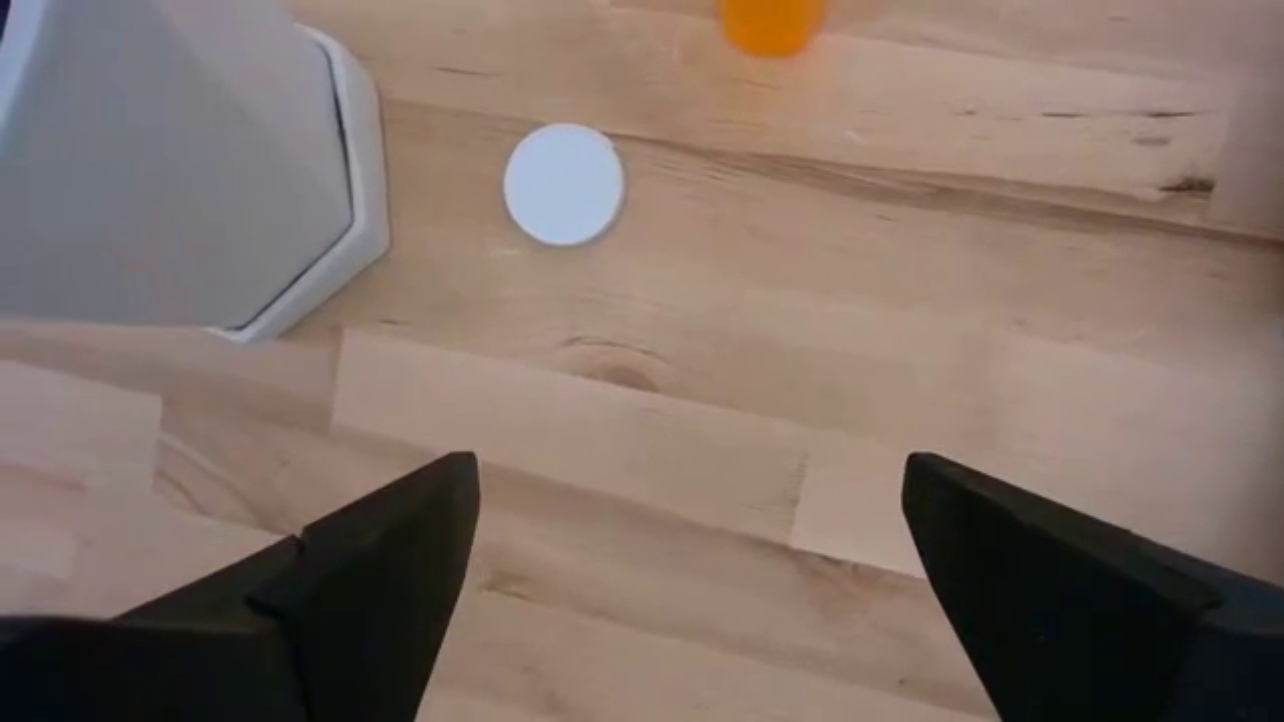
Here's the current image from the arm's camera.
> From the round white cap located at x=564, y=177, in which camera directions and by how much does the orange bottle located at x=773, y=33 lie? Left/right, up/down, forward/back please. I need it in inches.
2.9 inches to the right; 1.6 inches up; 1.1 inches back.
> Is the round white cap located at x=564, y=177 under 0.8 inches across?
No.
